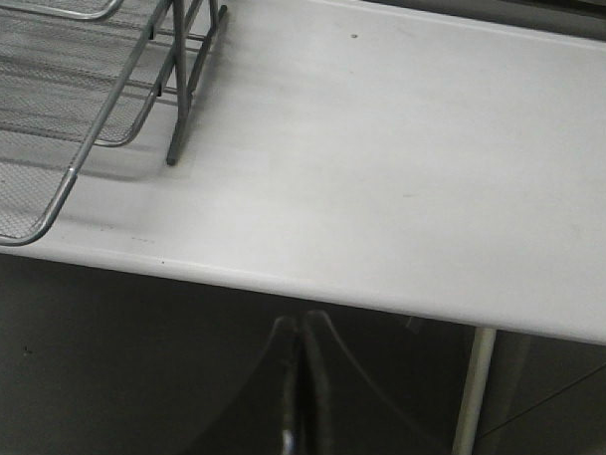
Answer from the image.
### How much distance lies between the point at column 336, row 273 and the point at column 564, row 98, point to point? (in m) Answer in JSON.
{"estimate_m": 0.414}

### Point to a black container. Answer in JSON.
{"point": null}

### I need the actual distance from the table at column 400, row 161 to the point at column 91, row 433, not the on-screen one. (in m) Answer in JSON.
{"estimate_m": 0.886}

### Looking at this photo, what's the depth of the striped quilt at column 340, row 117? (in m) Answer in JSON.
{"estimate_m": null}

